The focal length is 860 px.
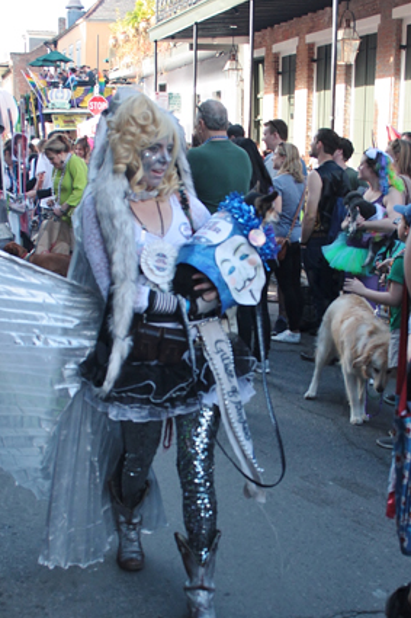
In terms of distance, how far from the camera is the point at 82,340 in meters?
3.28

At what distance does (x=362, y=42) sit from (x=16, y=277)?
576 inches

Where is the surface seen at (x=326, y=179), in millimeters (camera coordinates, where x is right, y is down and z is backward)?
(1093, -1166, -7845)

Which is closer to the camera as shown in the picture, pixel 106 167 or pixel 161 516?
pixel 106 167

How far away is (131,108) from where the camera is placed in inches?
120

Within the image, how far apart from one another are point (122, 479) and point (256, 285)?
1.01m

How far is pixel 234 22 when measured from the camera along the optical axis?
19734 mm

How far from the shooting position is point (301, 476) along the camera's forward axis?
4.93m

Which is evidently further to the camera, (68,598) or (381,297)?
(381,297)

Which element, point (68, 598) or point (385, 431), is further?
point (385, 431)

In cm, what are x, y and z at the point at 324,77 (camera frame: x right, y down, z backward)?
(251, -484, -1835)

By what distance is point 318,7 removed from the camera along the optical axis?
17.9m

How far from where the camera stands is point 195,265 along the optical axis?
9.73ft

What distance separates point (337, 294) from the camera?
8040 millimetres

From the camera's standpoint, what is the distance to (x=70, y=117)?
2483 centimetres

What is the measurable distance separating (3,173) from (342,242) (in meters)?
7.29

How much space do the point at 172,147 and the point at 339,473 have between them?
257 cm

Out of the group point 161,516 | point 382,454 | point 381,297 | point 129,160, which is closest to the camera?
point 129,160

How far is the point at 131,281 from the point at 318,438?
3.03 m

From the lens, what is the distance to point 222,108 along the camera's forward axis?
5.98 m

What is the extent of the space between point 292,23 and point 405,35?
5274mm

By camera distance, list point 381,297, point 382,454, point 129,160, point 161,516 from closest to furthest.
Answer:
point 129,160, point 161,516, point 381,297, point 382,454

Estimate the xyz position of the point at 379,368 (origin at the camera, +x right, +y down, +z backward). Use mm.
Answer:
(1157, 395, -5653)
